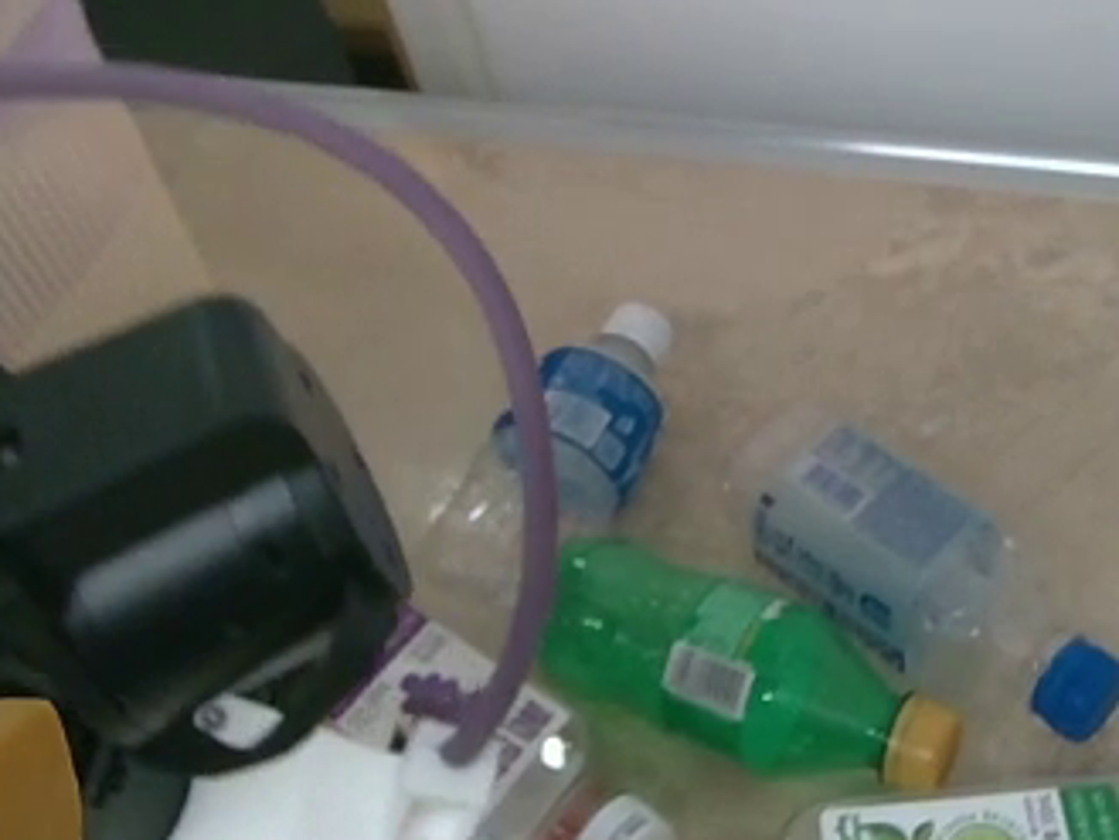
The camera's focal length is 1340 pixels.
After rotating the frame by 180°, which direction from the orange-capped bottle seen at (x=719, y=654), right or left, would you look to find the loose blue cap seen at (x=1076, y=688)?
left
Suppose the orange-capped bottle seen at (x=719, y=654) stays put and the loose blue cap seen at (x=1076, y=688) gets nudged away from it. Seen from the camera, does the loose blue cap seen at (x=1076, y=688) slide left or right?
right
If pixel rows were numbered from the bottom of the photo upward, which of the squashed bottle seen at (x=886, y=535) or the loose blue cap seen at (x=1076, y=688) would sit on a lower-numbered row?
the loose blue cap
